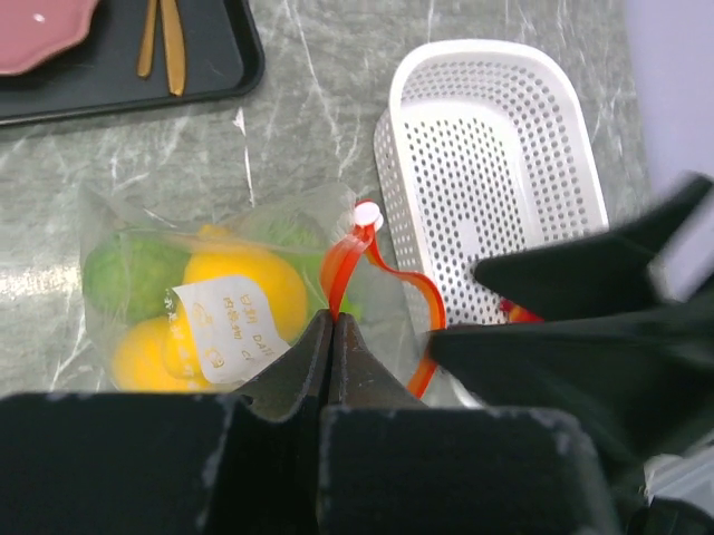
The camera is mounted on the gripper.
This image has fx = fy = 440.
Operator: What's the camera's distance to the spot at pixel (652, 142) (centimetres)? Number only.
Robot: 66.4
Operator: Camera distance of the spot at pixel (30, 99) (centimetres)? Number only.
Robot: 33.1
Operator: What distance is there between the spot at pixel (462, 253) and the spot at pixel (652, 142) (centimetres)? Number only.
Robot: 42.1
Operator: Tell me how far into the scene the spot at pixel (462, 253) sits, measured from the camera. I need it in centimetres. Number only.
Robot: 48.6
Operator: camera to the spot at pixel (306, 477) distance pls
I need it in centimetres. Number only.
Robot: 5.8
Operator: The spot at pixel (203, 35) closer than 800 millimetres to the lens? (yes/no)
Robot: Yes.
